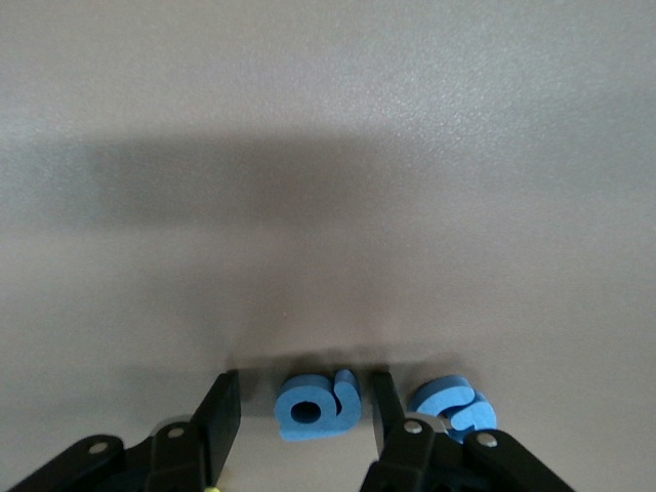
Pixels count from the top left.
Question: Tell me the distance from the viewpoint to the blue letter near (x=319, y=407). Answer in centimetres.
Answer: 15.3 centimetres from the camera.

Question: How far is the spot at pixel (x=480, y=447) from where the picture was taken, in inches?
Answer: Close to 4.0 inches.

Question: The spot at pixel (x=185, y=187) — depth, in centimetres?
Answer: Roughly 13.5 centimetres from the viewpoint.

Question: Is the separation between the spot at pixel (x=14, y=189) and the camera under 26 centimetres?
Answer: Yes.

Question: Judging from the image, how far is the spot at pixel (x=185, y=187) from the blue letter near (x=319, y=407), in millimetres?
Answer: 96 millimetres

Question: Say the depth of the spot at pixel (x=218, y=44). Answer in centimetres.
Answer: 12.4 centimetres, roughly.

